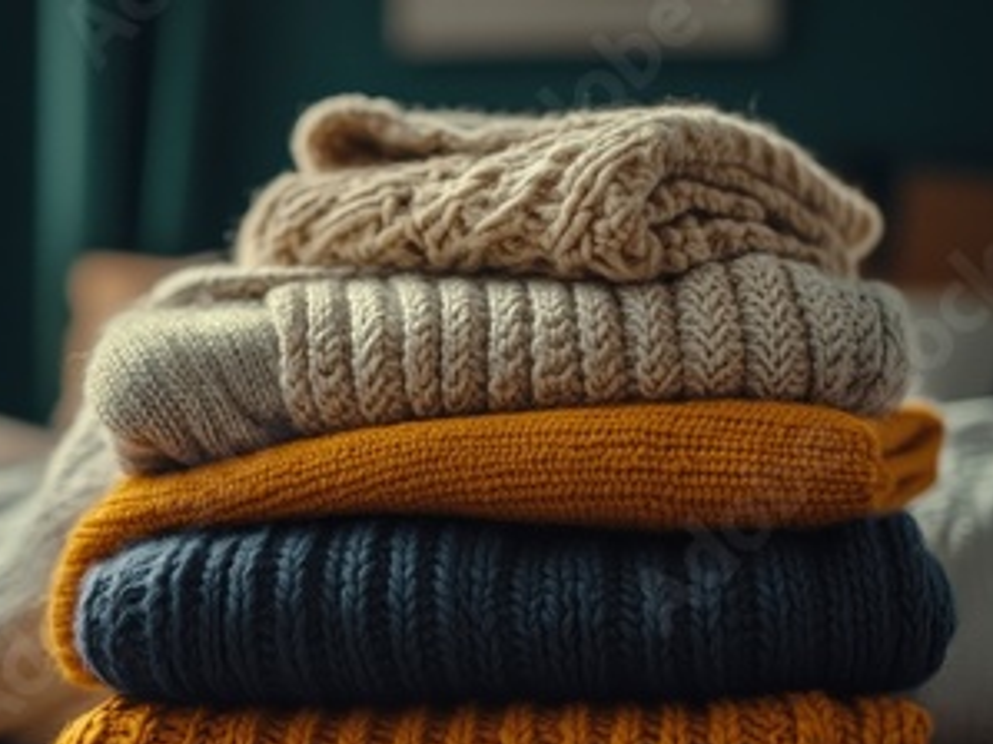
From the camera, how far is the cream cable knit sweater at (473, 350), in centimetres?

about 133.7 centimetres

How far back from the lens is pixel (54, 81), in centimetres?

about 399.2 centimetres

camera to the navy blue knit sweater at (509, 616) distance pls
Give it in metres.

about 1.298 metres

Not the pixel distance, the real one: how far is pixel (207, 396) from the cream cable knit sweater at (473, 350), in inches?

about 4.5 inches

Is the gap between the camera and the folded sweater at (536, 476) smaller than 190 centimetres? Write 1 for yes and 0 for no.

1

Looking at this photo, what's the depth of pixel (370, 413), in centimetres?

about 134.5 centimetres

